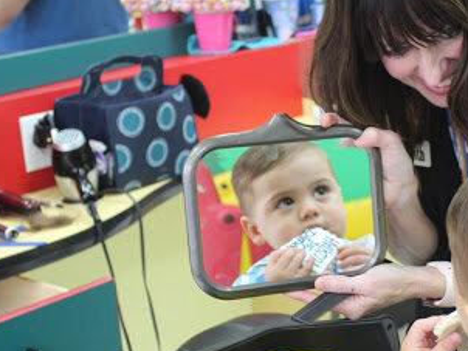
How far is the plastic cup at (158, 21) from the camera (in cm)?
292.2
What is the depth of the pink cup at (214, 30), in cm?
293.4
